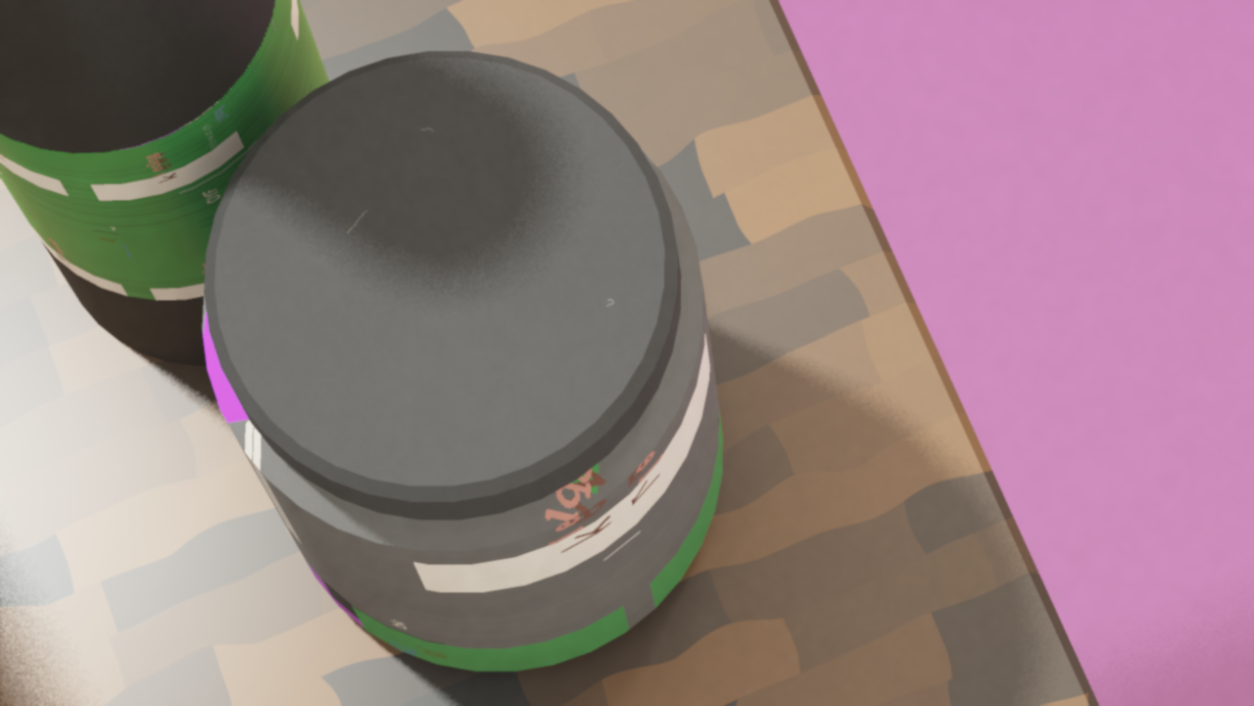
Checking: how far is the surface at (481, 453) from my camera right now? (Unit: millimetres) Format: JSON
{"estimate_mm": 589}

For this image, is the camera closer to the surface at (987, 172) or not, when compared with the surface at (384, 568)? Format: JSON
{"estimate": false}

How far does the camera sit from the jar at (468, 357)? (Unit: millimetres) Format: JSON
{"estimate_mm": 594}

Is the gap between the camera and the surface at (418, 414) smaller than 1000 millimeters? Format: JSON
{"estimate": true}

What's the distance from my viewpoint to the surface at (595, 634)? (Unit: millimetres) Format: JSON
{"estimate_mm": 680}

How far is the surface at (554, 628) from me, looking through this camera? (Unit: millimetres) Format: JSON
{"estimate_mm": 664}

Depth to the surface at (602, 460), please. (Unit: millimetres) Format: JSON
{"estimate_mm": 604}

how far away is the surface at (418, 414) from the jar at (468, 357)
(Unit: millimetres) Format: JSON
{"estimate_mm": 12}

